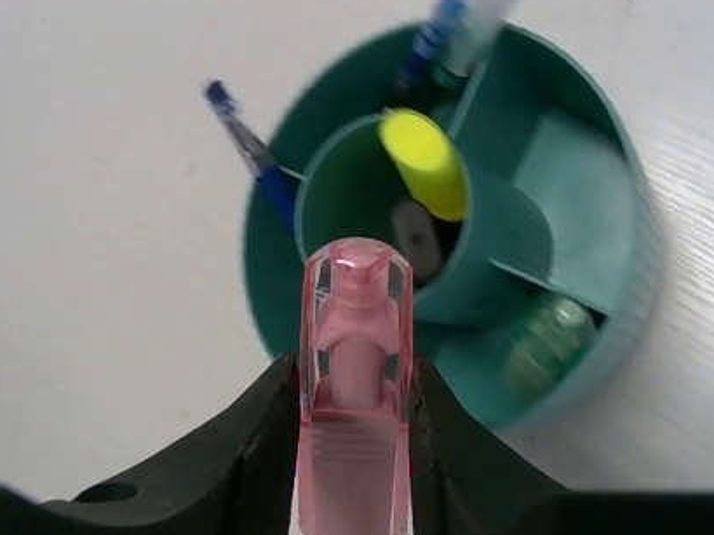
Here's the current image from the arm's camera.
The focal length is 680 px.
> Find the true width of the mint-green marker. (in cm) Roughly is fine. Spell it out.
two centimetres
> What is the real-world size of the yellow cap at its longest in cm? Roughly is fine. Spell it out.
four centimetres
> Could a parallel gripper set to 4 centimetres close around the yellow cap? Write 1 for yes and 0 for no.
1
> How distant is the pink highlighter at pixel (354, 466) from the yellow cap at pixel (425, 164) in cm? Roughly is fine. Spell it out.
nine centimetres
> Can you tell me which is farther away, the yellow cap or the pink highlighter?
the yellow cap
